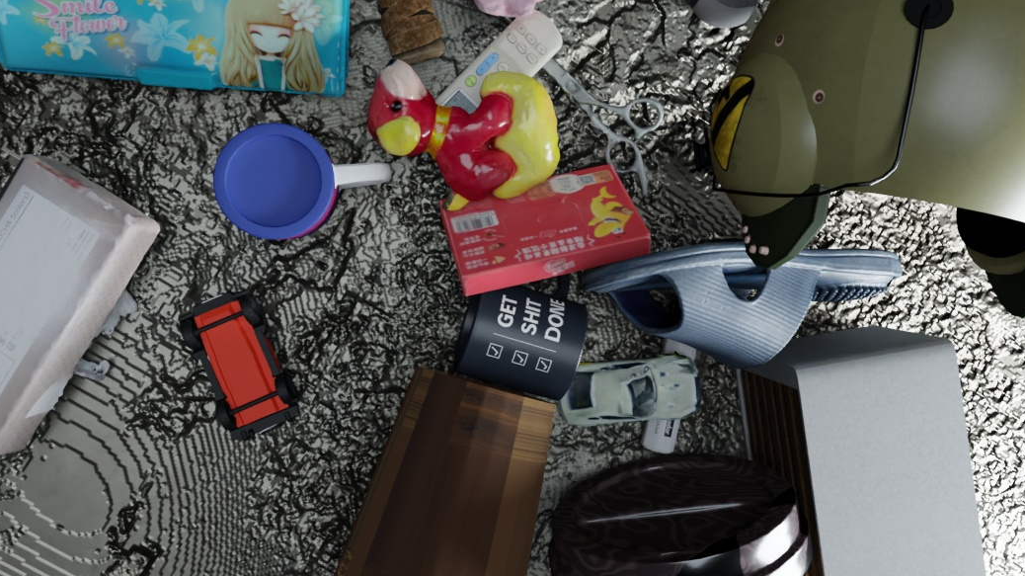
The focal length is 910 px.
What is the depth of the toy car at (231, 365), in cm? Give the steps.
Edges: (212, 299), (267, 429)
Real size parallel to the image plane ≈ 9.7 cm
Apparent size = √((267 - 212)² + (429 - 299)²) = 141 px
Distance from the camera = focal length · real size / apparent size = 910 · 9.7 / 141 = 62.6 cm
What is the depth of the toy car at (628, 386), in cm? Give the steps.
Edges: (560, 399), (699, 388)
Real size parallel to the image plane ≈ 10.2 cm
Apparent size = √((699 - 560)² + (399 - 388)²) = 139 px
Distance from the camera = focal length · real size / apparent size = 910 · 10.2 / 139 = 66.8 cm
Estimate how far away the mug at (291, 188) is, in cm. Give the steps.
Edges: (213, 178), (390, 178)
Real size parallel to the image plane ≈ 12.1 cm
Apparent size = 390 - 213 = 177 px
Distance from the camera = focal length · real size / apparent size = 910 · 12.1 / 177 = 62.2 cm
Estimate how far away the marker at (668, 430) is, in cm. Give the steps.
Edges: (681, 342), (655, 453)
Real size parallel to the image plane ≈ 8.6 cm
Apparent size = √((681 - 655)² + (453 - 342)²) = 114 px
Distance from the camera = focal length · real size / apparent size = 910 · 8.6 / 114 = 68.6 cm
